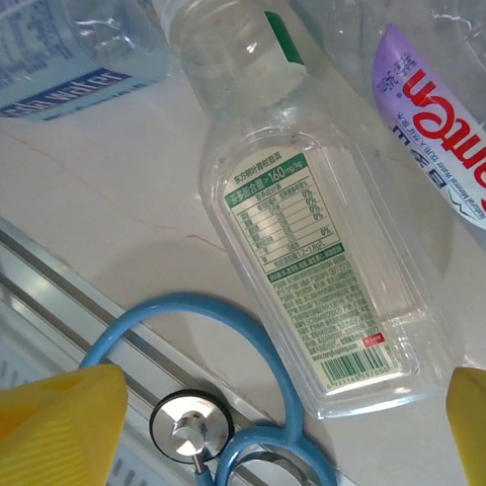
In which direction and by how much should the end effector translate sideways to align with the blue stethoscope located at [253, 334] in cm? Use signs: + is right. -1.6
Measured only along the gripper's pointing direction, how far away from the fingertips is the blue stethoscope located at [253, 334] in cm? 8.5
